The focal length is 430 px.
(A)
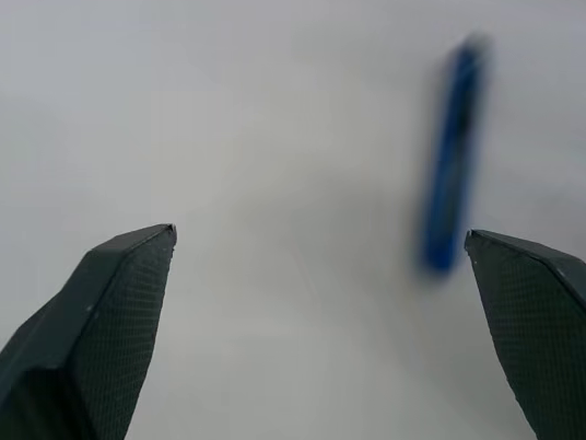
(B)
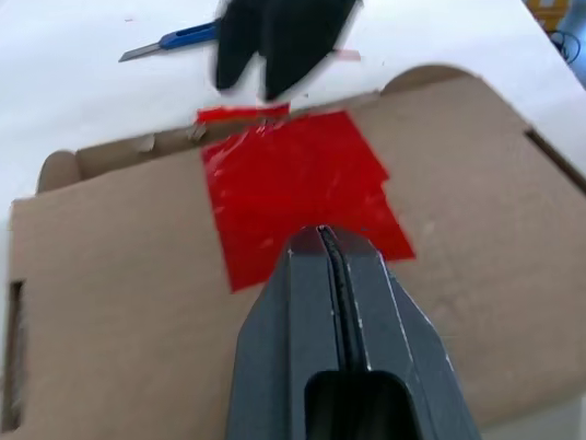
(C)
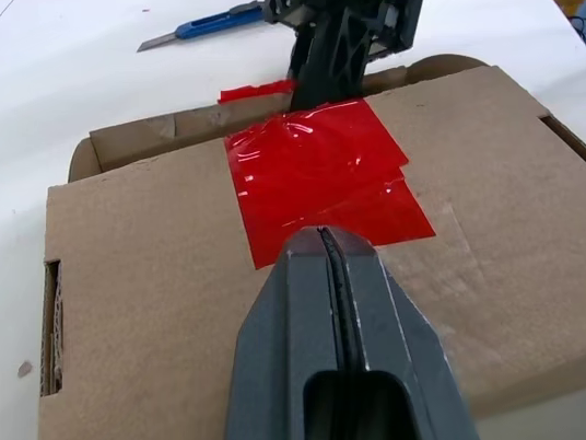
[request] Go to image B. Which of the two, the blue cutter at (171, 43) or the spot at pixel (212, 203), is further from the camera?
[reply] the blue cutter at (171, 43)
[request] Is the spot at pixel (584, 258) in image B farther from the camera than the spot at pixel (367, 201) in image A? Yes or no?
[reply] no
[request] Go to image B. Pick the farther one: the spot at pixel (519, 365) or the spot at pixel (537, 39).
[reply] the spot at pixel (537, 39)
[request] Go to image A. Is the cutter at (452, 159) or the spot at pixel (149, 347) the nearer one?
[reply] the spot at pixel (149, 347)
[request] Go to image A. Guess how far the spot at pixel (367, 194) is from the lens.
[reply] 162 millimetres
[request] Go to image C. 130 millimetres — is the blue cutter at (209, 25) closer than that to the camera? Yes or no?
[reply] no
